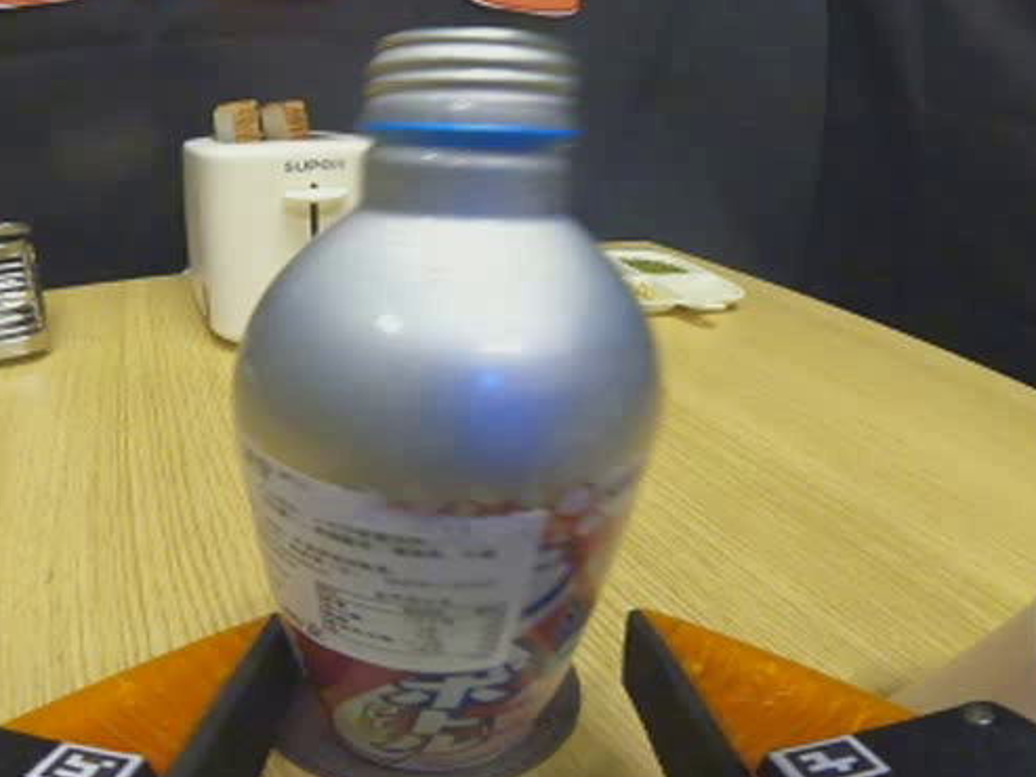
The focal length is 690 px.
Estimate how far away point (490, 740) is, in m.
0.136
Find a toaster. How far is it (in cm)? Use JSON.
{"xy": [261, 217], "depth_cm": 37.1}
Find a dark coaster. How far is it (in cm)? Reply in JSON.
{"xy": [547, 744], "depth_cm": 15.9}
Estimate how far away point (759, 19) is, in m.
0.652
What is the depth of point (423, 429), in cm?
8.5
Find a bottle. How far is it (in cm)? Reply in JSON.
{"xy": [444, 450], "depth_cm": 8.5}
